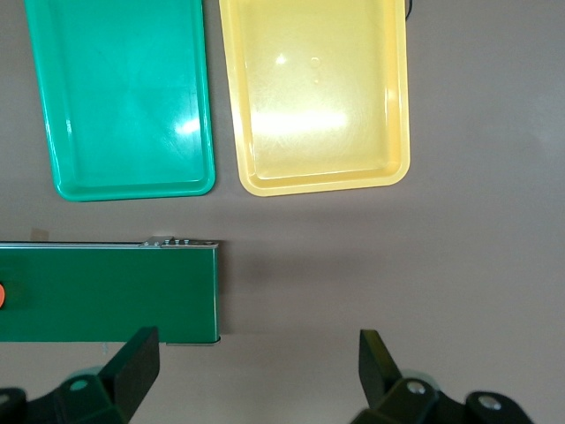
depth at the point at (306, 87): 0.53 m
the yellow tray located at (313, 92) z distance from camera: 0.53 m
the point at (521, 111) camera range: 0.54 m
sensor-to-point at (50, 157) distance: 0.52 m
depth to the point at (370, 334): 0.14 m
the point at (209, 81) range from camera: 0.53 m
